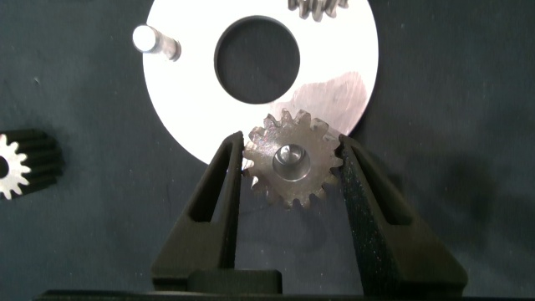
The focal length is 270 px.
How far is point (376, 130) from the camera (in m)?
0.165
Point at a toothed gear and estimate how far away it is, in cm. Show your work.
Position in the image: (292, 159)
Endpoints: (280, 199), (306, 112)
Size in the image = √((306 - 280)² + (199 - 112)²) = 91 px
Physical size ≈ 3.7 cm
Depth = focal length · physical size / size in the image = 270 · 3.7 / 91 = 11.0 cm
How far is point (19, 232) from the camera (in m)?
0.195
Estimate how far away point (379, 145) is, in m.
0.167
